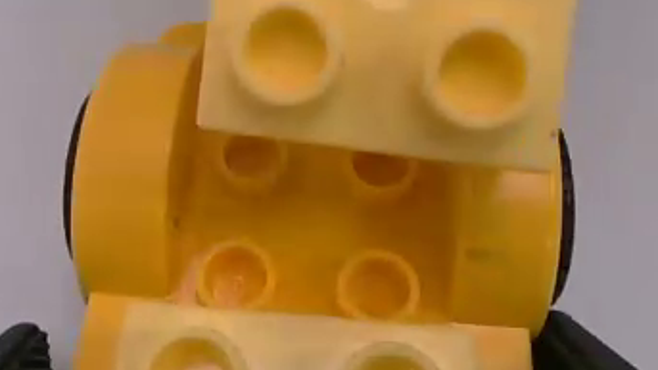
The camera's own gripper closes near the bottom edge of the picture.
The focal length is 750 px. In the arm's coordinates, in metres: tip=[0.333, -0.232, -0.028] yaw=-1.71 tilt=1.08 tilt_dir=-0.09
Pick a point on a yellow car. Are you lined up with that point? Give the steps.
Yellow car: pixel (121, 186)
Spot straight below the gripper: (285, 361)
Error right in the picture ≈ -0.015 m
Error up in the picture ≈ 0.011 m
Picture right, in the arm's axes = (cos(yaw), sin(yaw)) = (cos(-1.71), sin(-1.71)) = (-0.139, -0.990)
Picture up, in the arm's axes = (-sin(yaw), cos(yaw)) = (0.990, -0.139)
Move = error right · picture right + error up · picture up = -0.015 · (-0.139, -0.990) + 0.011 · (0.990, -0.139) = (0.013, 0.013) m
Target = tip + move = (0.333, -0.232) + (0.013, 0.013) = (0.346, -0.219) m
Length of the move = √(0.013² + 0.013²) = 0.018 m
Lined up (within 0.02 m)? 0.018 < 0.02, so yes
